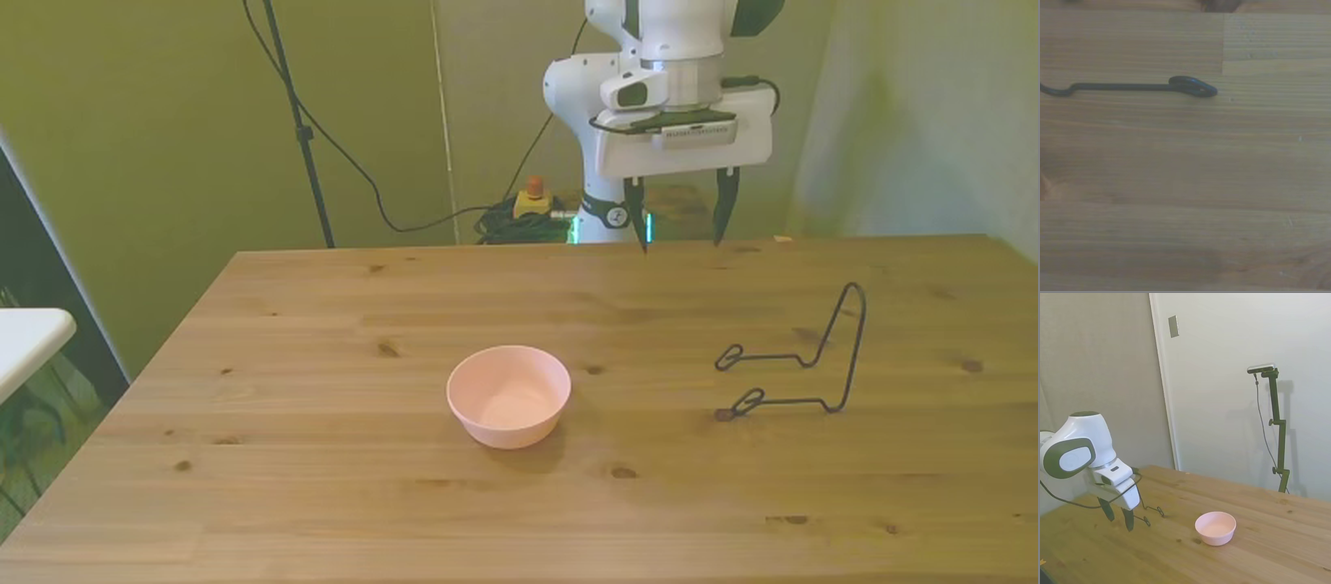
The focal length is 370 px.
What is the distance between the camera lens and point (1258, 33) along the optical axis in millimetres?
268

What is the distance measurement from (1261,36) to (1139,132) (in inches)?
4.39

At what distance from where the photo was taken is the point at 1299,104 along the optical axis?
0.844ft

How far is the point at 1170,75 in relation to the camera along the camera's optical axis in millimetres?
269

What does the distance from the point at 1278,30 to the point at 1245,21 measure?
2.4 centimetres

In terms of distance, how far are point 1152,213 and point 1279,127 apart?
0.10 metres

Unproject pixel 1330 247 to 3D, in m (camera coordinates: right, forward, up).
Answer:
(0.094, 0.240, -0.066)

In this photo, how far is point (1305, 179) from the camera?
248 mm

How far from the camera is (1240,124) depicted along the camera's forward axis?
258 mm

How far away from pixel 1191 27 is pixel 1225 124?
7.7cm

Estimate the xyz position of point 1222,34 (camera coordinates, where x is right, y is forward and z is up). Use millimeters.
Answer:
(27, 271, 80)

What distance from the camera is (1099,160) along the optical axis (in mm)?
263

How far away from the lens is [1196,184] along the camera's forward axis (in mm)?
254

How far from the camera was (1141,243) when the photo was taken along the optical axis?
0.25 m

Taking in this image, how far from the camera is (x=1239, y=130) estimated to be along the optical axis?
258 millimetres

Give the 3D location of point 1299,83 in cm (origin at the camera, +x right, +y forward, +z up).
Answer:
(8.0, 26.0, 4.3)

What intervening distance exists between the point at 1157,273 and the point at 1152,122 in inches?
4.01

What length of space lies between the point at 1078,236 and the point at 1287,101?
171 mm
